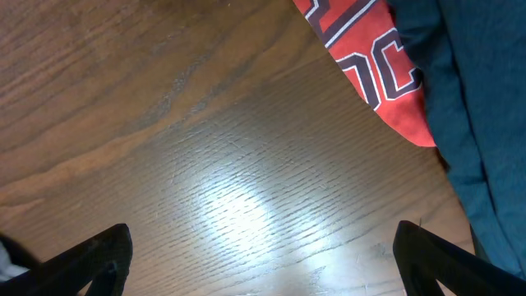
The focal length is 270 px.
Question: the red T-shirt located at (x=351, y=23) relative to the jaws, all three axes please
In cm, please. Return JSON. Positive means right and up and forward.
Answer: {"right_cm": 6.0, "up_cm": 7.3, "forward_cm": 12.5}

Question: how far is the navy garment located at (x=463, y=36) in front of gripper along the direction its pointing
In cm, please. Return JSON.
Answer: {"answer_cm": 9.8}

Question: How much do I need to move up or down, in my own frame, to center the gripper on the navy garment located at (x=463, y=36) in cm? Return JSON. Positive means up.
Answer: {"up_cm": 6.6}

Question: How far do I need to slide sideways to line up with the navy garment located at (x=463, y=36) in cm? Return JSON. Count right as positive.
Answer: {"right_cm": 11.9}

